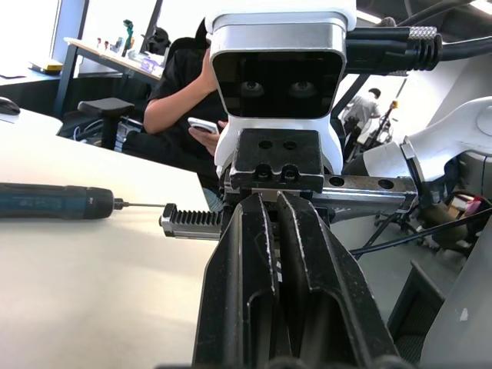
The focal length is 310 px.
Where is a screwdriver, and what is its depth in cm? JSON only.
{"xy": [58, 201], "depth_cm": 32.0}
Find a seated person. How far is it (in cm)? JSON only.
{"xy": [181, 101], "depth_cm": 92.3}
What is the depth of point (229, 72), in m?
0.103
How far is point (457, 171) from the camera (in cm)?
26.4
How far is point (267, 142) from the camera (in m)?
0.125
